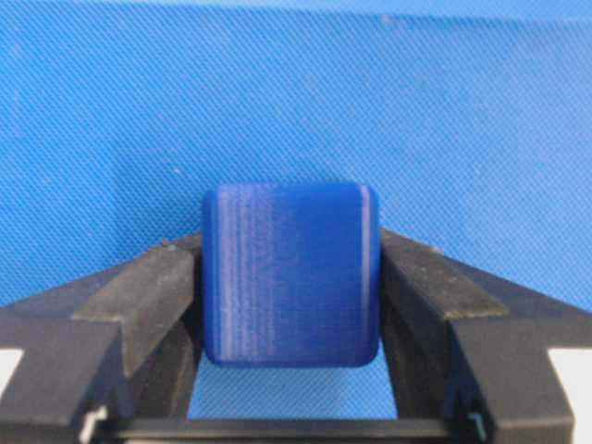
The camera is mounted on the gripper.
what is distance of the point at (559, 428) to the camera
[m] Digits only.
0.074
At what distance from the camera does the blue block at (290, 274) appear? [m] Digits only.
0.129
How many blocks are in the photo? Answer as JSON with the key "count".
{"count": 1}
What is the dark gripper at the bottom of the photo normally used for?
It is used to grasp and hold objects.
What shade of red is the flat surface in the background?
It's blue, not red.
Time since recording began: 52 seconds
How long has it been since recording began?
52 seconds
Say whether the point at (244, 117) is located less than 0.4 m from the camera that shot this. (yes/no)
yes
